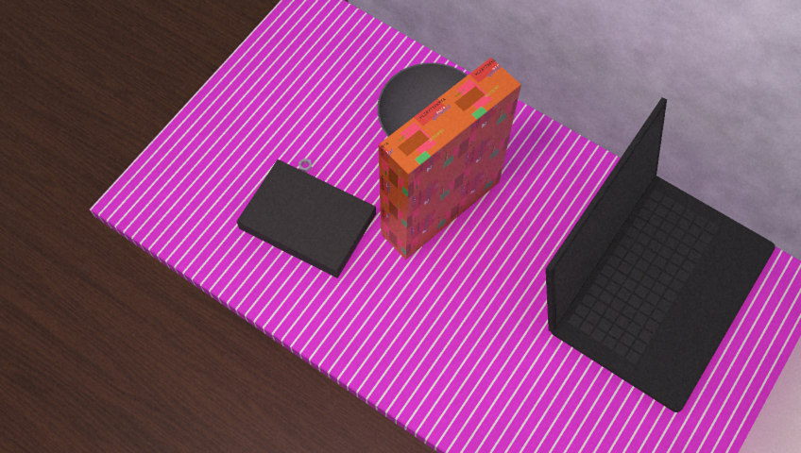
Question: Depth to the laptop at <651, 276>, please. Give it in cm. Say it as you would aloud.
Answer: One hundred forty-one centimetres.

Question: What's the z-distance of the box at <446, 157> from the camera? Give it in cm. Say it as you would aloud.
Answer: One hundred twenty-three centimetres.

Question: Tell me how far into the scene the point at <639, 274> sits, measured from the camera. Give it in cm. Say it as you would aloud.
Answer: One hundred forty-one centimetres.

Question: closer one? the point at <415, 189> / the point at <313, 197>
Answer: The point at <415, 189>.

